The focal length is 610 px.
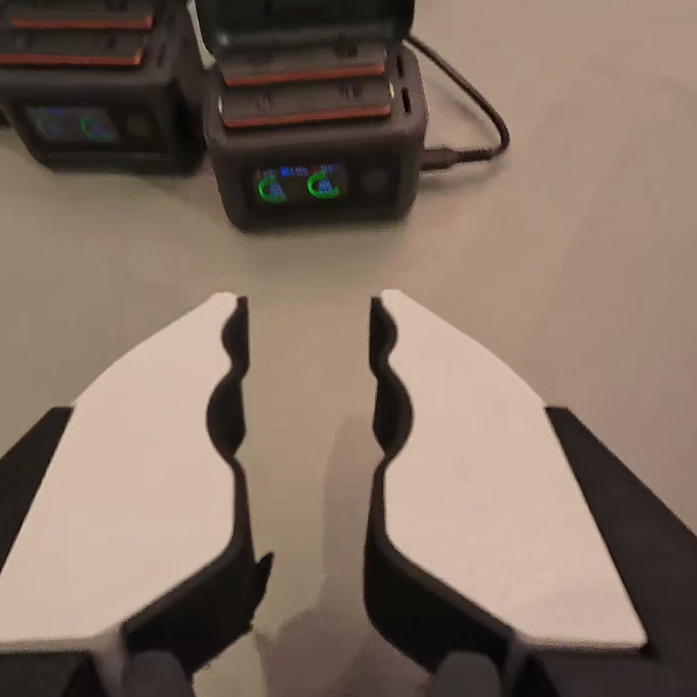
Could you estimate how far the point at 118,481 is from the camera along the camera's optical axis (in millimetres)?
79

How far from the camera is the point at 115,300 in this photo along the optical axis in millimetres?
229

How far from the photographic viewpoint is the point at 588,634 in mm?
65

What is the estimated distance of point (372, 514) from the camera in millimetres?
78

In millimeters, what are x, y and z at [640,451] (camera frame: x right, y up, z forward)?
(93, -34, 205)

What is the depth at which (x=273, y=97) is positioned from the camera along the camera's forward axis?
20.0 centimetres

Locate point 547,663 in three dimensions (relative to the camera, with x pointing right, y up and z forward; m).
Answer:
(0.019, -0.032, 0.063)

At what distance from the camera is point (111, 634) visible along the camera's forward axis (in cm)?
6.2

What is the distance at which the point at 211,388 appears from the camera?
0.096m

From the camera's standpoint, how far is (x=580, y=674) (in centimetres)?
6.2

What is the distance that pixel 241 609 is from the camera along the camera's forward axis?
76 mm
